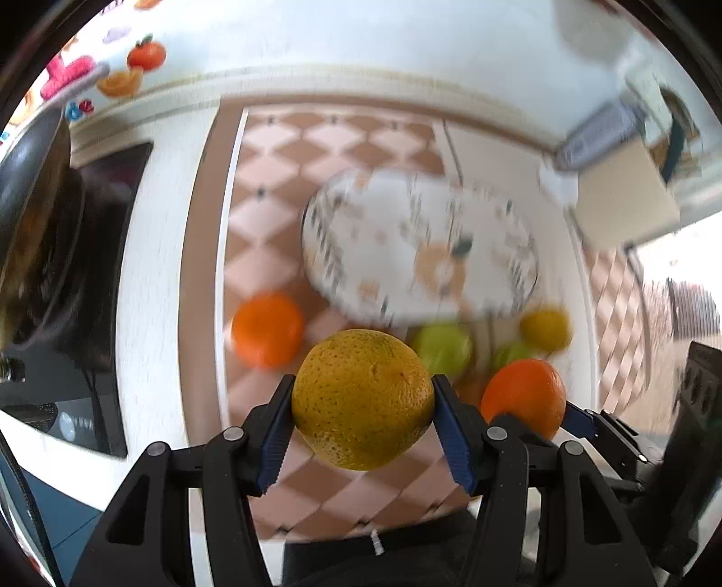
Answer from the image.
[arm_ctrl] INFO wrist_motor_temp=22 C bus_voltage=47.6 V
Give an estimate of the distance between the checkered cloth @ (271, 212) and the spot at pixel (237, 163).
8.7 centimeters

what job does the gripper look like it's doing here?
It looks like it's picking up or moving a piece of fruit, possibly to put it on the plate.

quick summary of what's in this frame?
Wrist-camera view of a black gripper holding a round orange-yellow fruit above a checkered surface, with a patterned plate, more fruit and a black cooktop with a pan nearby.

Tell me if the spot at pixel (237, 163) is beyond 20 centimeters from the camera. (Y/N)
Y

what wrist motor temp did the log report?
22 C

